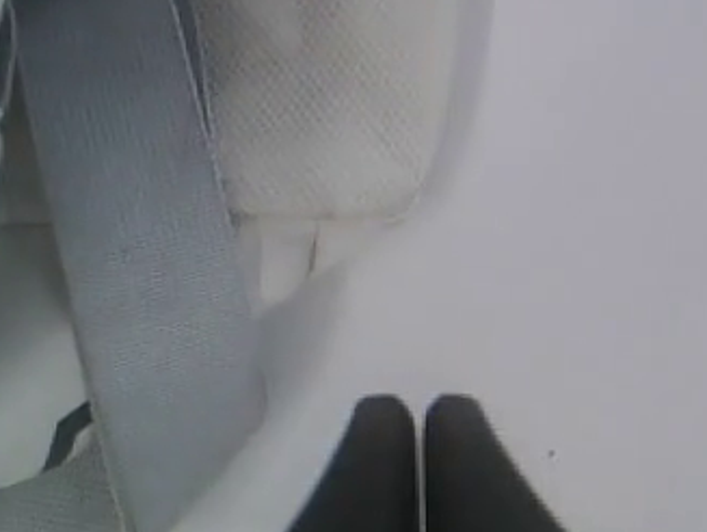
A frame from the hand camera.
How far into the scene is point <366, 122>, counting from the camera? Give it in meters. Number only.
0.263
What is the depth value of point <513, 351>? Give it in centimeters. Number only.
27.7
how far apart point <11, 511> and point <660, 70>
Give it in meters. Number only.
0.200
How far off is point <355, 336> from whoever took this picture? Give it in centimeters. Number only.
28.0
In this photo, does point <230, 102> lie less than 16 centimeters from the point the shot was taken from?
No
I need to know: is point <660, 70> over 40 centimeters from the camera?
No
